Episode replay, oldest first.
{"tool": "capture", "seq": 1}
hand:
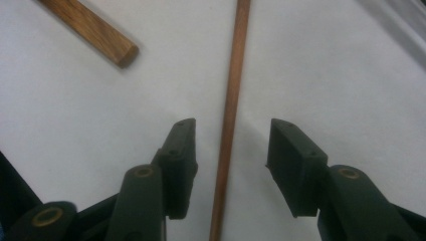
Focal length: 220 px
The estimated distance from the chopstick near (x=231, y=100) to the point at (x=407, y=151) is 10.3 centimeters.
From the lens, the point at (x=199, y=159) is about 12.8 centimeters away.
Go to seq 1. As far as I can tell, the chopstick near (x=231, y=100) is 12.8 centimeters from the camera.
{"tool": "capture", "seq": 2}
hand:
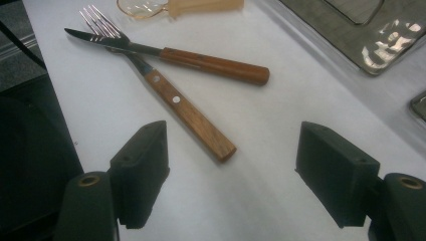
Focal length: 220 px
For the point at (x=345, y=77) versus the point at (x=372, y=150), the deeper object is the point at (x=345, y=77).
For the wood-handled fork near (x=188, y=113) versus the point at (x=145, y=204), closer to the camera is the point at (x=145, y=204).
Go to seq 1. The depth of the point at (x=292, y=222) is 12.5 centimeters.
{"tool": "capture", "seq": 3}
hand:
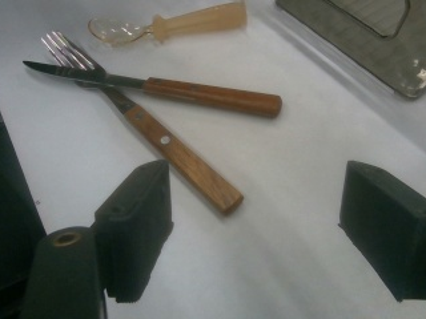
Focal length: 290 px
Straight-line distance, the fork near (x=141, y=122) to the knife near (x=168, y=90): 3.2 centimeters.
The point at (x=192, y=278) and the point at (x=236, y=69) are 15.3 centimeters apart.
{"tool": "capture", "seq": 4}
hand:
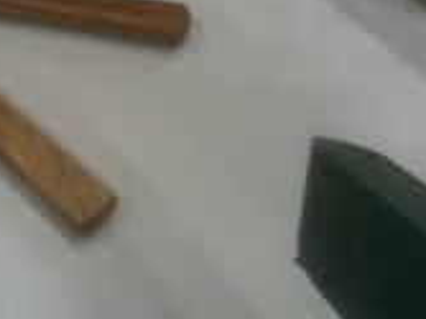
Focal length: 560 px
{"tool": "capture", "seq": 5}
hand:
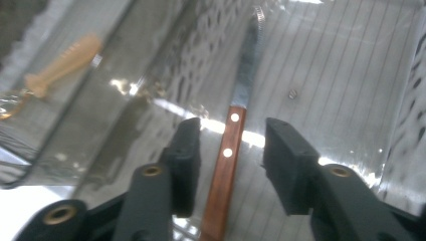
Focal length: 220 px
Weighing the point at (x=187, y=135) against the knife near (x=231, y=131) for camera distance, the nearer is the point at (x=187, y=135).
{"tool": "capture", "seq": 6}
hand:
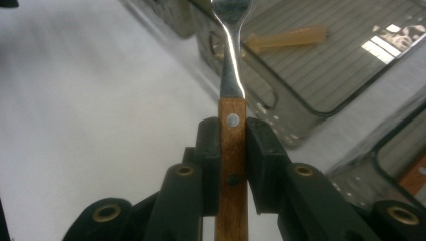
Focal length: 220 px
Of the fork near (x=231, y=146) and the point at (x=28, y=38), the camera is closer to the fork near (x=231, y=146).
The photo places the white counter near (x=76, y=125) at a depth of 22.7 centimeters.
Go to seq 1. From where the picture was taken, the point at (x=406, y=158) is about 12.3 centimeters away.
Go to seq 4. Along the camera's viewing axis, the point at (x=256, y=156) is 18.6 centimeters out.
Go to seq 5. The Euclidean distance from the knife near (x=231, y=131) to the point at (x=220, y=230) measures 7.0 centimeters.
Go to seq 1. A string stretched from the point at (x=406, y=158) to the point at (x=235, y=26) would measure 12.3 centimeters.
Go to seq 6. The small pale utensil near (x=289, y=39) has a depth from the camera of 23.7 centimeters.
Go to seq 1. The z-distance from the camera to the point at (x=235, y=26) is 12.9 centimeters.
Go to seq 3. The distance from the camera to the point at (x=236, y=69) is 22.3 centimeters.
